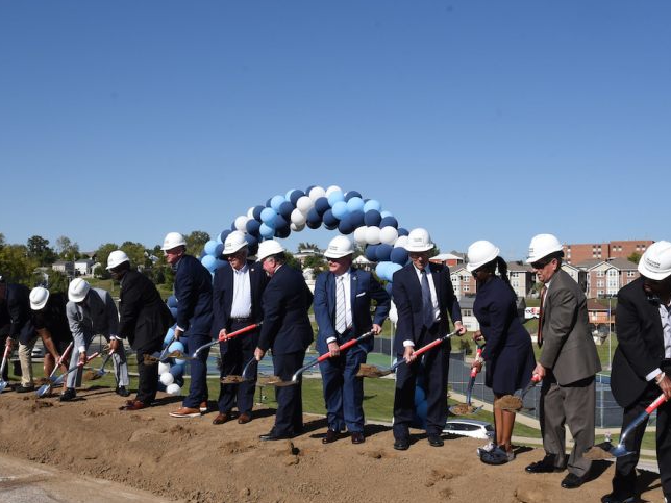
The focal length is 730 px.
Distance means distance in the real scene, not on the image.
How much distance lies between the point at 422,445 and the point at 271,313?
2104 millimetres

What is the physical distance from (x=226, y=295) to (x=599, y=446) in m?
4.69

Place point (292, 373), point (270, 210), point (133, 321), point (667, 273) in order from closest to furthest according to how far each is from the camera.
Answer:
point (667, 273) → point (292, 373) → point (133, 321) → point (270, 210)

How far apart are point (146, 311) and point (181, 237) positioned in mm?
1169

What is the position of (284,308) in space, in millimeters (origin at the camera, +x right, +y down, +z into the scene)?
(-557, 631, 8028)

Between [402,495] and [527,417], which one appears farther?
[527,417]

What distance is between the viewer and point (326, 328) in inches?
302

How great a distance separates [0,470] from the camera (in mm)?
8098

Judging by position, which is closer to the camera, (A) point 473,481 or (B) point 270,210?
(A) point 473,481

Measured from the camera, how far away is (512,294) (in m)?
6.55

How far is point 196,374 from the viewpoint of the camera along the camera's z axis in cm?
933

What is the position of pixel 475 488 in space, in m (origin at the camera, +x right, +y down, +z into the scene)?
(1.14, 1.93, 5.97)

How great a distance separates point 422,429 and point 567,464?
8.76 ft

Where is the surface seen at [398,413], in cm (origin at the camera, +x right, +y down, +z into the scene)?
(63, 163, 735)

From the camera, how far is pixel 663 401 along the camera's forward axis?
539cm

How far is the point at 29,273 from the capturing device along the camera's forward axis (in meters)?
70.8

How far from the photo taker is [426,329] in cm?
730

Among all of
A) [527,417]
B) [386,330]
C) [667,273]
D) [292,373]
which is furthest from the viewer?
[386,330]

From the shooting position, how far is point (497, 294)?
21.5 ft

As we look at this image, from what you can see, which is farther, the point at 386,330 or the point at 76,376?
the point at 386,330

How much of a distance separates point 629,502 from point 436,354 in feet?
7.68

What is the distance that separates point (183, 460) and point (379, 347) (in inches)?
2325

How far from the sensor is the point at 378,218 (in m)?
17.5
